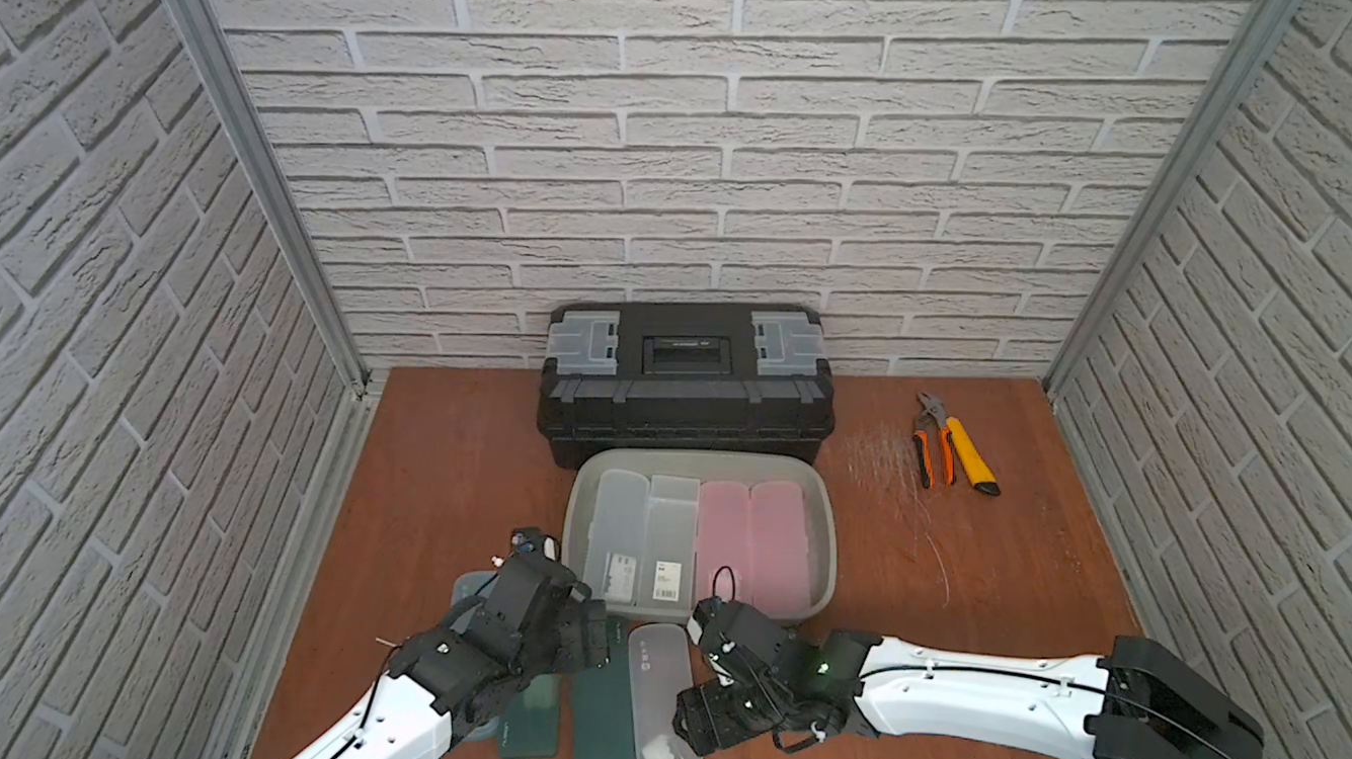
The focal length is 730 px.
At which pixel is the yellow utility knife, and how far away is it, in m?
(982, 480), 1.090 m
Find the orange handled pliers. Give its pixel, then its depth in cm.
(935, 413), 118.2 cm
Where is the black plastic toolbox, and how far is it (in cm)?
(629, 376), 98.7 cm
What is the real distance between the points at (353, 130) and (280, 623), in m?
0.659
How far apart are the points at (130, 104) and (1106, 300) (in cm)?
126.3
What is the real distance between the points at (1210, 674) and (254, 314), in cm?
131.7
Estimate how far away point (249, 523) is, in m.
0.965
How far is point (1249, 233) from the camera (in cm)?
86.0
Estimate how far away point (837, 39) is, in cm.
85.5
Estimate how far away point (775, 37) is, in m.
0.854
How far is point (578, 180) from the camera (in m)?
1.003
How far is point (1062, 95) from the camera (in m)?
0.905
